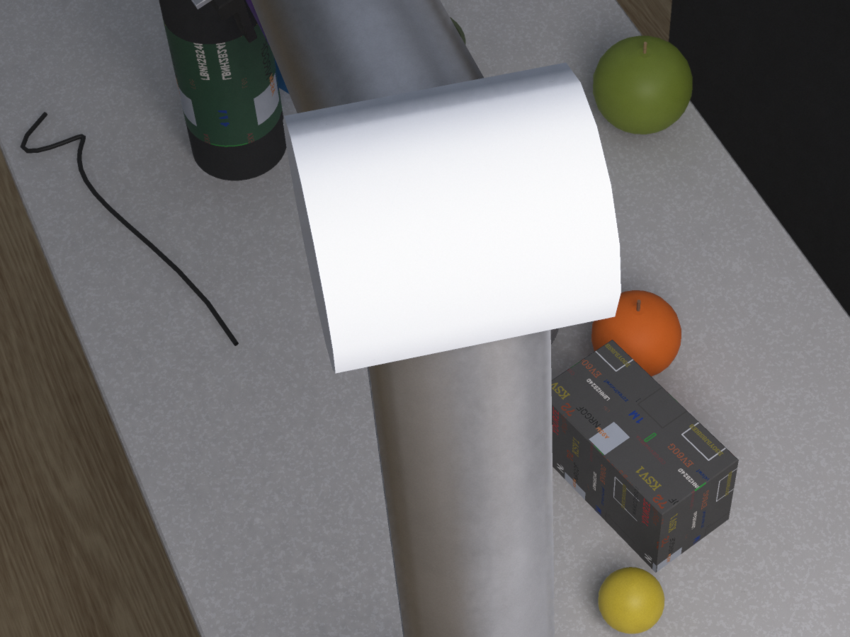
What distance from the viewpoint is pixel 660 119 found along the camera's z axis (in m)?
1.421

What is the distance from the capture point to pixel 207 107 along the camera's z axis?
1386 mm

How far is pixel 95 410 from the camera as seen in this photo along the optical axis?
238.2 centimetres

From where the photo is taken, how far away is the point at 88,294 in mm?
1389

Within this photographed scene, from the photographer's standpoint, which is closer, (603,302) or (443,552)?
(603,302)

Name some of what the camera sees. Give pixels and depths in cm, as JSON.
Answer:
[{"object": "ball", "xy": [631, 600], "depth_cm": 117.1}]

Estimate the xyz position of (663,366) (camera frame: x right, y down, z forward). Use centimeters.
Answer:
(16.7, 3.3, 129.3)

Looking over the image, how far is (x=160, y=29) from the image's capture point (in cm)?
155.6

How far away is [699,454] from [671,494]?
36mm

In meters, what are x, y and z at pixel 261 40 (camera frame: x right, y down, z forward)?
(-0.120, -0.204, 1.356)

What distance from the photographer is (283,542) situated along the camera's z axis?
125.4cm

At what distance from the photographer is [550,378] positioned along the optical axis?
2.268 feet

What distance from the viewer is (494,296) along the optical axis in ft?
1.964

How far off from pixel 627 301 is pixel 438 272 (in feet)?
2.347

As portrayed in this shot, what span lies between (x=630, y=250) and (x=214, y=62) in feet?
1.114

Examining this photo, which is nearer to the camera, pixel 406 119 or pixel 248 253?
pixel 406 119

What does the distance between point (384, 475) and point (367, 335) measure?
0.135 m

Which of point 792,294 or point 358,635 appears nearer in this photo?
point 358,635
